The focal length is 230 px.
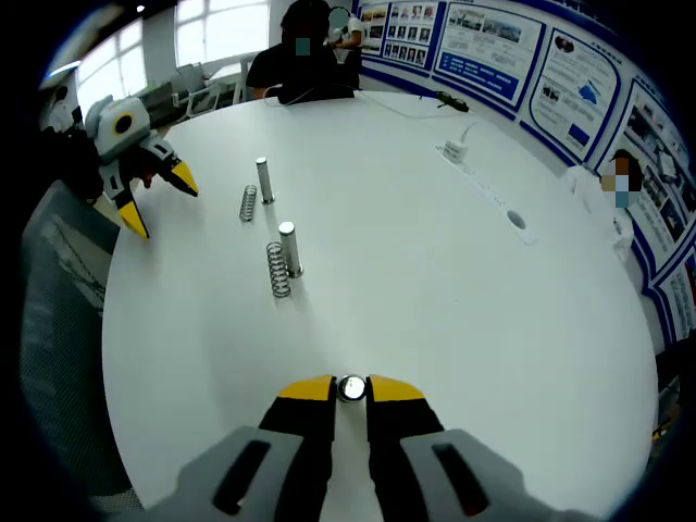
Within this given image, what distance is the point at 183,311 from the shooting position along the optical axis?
0.17 m

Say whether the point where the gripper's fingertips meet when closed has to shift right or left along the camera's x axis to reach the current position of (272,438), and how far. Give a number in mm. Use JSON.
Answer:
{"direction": "left", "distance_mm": 27}

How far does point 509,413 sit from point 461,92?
269.2cm

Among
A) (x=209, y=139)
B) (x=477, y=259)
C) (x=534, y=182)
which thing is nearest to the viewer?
(x=477, y=259)

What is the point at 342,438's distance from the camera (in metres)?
0.13

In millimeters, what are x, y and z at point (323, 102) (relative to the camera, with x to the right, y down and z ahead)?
(-77, -457, 507)

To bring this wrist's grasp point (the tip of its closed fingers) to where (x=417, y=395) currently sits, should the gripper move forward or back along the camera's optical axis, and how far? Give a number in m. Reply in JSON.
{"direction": "back", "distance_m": 0.045}

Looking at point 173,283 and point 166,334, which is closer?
point 166,334

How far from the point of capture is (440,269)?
22.4 cm

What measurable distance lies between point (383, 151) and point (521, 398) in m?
0.40

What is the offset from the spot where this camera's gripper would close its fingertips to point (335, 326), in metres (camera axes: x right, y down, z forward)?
(-0.017, -0.015, 0.055)

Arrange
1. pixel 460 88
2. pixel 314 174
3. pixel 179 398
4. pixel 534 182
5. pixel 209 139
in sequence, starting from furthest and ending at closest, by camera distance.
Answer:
pixel 460 88 → pixel 534 182 → pixel 209 139 → pixel 314 174 → pixel 179 398

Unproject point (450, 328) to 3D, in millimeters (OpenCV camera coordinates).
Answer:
(89, 54, 188)

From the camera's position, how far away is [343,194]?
0.895 ft

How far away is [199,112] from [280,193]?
6.772ft

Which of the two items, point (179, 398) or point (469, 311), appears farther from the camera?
point (469, 311)

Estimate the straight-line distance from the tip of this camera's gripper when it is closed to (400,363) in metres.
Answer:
0.06

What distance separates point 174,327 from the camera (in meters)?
0.16

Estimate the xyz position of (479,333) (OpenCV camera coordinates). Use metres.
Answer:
(0.120, 0.061, 0.187)

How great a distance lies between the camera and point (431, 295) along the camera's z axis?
20.5 cm

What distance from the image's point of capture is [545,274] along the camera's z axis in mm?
242

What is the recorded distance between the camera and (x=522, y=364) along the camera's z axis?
16.9 centimetres

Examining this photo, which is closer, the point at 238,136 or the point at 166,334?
the point at 166,334

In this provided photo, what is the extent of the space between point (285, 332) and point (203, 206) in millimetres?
203

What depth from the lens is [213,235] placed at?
21.8cm

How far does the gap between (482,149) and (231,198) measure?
0.56m

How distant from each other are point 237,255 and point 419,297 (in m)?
0.18
